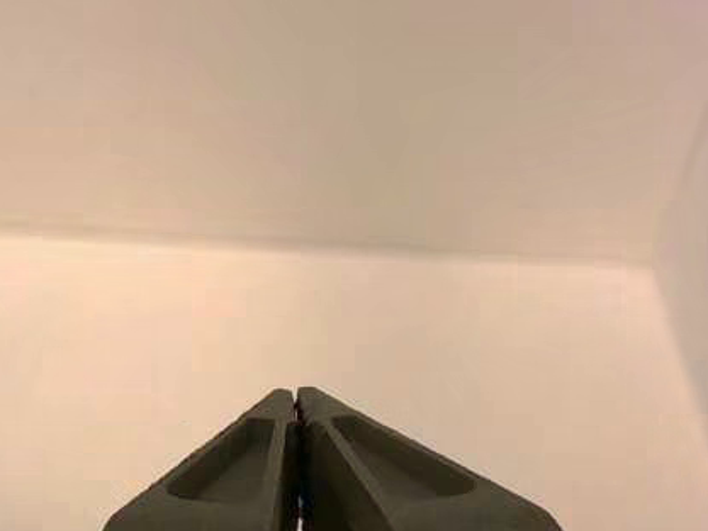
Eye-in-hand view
Along the viewing direction, how far away is pixel (x=364, y=497)?
Options: 1.2 in | 0.7 in | 3.5 in | 2.1 in
3.5 in
Where along the depth axis is pixel (x=532, y=438), counting from the camera?
Options: 9.3 in | 18.2 in
18.2 in
What is the distance between the camera and pixel (x=596, y=272)?
Options: 22.2 in | 71.9 in | 32.8 in | 48.6 in
22.2 in
Now find how far pixel (x=364, y=497) is from pixel (x=596, y=272).
Options: 59.0 in | 11.6 in | 19.9 in | 34.3 in
19.9 in
Compared with pixel (x=262, y=453), is pixel (x=630, y=0) closer to the camera?
Options: Yes | No
No
What's the camera's distance to pixel (x=469, y=75)?
Options: 18.1 in | 9.4 in | 34.8 in
18.1 in
depth of pixel (x=243, y=450)
Options: 6.9 in | 4.1 in
4.1 in
Judging from the image, how far is pixel (x=630, y=0) from pixel (x=469, y=75)?
Options: 3.7 in | 5.3 in | 7.7 in | 11.0 in
3.7 in
